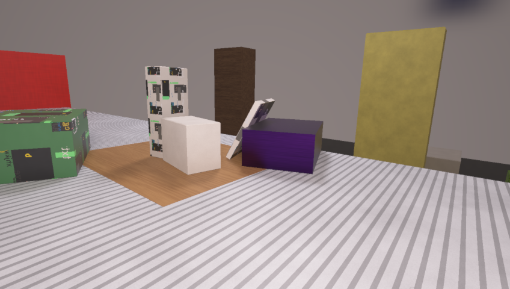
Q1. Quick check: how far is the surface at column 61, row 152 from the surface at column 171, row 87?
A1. 15 cm.

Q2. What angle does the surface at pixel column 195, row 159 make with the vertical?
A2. 0 deg.

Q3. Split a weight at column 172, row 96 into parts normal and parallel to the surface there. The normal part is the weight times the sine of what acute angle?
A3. 0 deg.

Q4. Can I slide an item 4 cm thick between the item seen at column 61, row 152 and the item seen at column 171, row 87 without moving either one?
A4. Yes.

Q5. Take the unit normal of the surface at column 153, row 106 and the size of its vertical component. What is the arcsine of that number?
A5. 0 deg.

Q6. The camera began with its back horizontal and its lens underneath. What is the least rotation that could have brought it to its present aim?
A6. 78 deg.

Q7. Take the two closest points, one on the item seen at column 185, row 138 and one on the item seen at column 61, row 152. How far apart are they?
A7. 10 cm.

